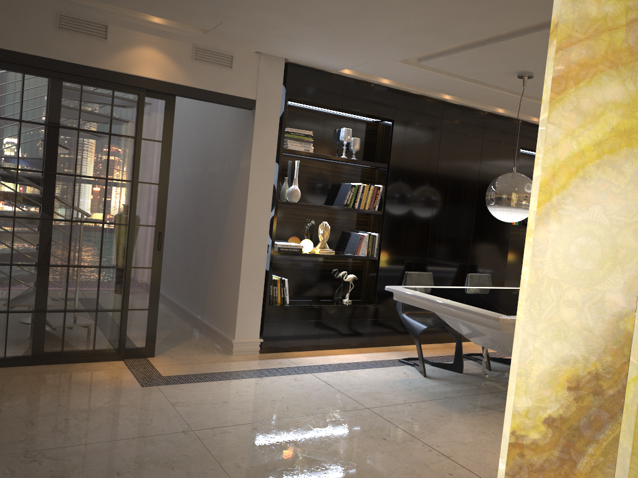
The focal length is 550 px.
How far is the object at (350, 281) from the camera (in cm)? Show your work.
Edge pixels: (350, 274), (349, 304)
Actual size ≈ 30.7 cm
Size in pixels = sqrt((350 - 349)^2 + (304 - 274)^2) = 30 px
Distance from the camera = focal length * actual size / size in pixels = 550 * 30.7 / 30 = 562.8 cm
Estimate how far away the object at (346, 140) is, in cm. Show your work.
Edge pixels: (346, 127), (342, 158)
Actual size ≈ 30.1 cm
Size in pixels = sqrt((346 - 342)^2 + (158 - 127)^2) = 31 px
Distance from the camera = focal length * actual size / size in pixels = 550 * 30.1 / 31 = 534.0 cm
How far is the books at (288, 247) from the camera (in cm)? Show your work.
Edge pixels: (274, 246), (302, 248)
Actual size ≈ 26.3 cm
Size in pixels = sqrt((302 - 274)^2 + (248 - 246)^2) = 28 px
Distance from the camera = focal length * actual size / size in pixels = 550 * 26.3 / 28 = 516.6 cm
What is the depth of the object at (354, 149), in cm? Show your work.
Edge pixels: (355, 137), (353, 159)
Actual size ≈ 22.1 cm
Size in pixels = sqrt((355 - 353)^2 + (159 - 137)^2) = 22 px
Distance from the camera = focal length * actual size / size in pixels = 550 * 22.1 / 22 = 552.5 cm
